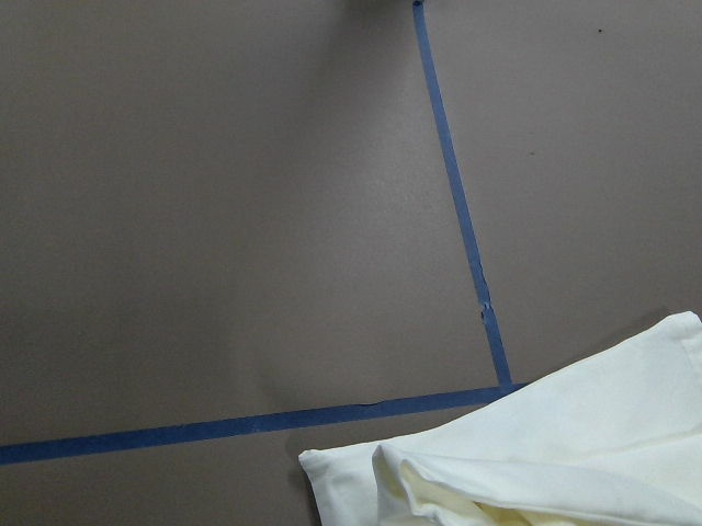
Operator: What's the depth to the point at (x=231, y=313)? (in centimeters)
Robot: Approx. 32.9 cm.
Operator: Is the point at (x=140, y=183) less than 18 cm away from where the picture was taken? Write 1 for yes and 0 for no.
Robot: 0
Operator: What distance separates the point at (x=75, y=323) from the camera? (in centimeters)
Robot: Approx. 31.1 cm.
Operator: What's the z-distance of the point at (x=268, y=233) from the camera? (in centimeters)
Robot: Approx. 35.4 cm.
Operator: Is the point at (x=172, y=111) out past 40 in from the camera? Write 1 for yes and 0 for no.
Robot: 0
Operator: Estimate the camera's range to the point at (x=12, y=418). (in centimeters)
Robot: Approx. 28.6 cm.
